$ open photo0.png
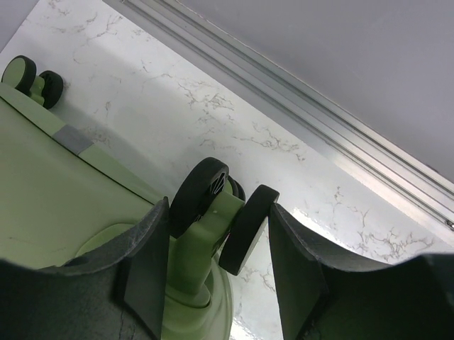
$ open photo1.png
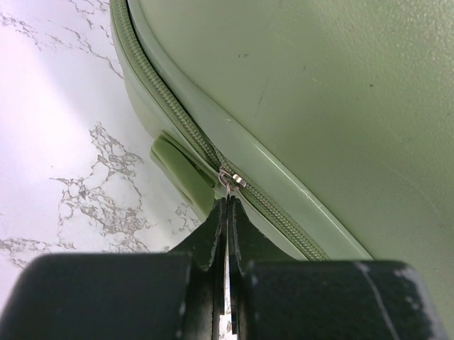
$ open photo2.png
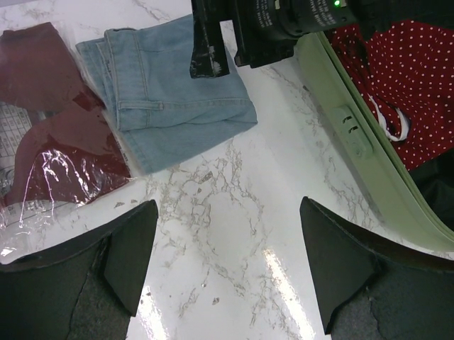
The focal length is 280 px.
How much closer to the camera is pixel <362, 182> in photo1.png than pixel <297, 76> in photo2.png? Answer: 376 mm
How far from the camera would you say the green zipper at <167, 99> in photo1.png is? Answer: 133 mm
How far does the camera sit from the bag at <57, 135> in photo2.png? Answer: 374 mm
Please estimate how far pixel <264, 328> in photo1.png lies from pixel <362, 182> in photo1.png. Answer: 100 mm
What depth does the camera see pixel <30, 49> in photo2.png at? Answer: 413 mm
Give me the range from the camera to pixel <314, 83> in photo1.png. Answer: 105 mm
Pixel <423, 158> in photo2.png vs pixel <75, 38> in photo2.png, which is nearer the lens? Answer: Pixel <423, 158> in photo2.png
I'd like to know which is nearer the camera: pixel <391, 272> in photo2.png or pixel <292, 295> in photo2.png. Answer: Pixel <391, 272> in photo2.png
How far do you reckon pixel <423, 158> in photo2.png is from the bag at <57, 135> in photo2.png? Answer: 512 mm
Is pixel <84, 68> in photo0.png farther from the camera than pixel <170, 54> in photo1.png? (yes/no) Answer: Yes
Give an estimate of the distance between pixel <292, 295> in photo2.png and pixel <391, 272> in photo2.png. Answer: 344 mm
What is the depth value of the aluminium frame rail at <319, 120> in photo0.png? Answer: 337 mm
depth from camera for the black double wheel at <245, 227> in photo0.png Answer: 140 mm
